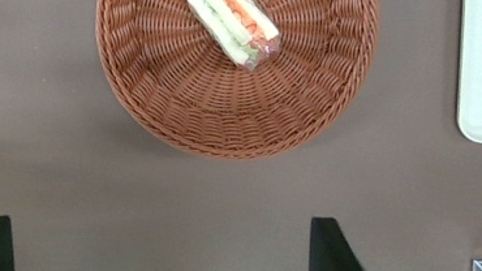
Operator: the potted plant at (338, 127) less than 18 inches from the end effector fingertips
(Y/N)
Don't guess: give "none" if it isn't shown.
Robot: none
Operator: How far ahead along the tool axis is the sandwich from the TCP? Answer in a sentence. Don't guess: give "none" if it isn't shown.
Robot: That'd be 12.8 inches.
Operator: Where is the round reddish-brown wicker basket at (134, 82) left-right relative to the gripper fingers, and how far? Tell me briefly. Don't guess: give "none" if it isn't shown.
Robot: Just about 2.4 inches to the left.
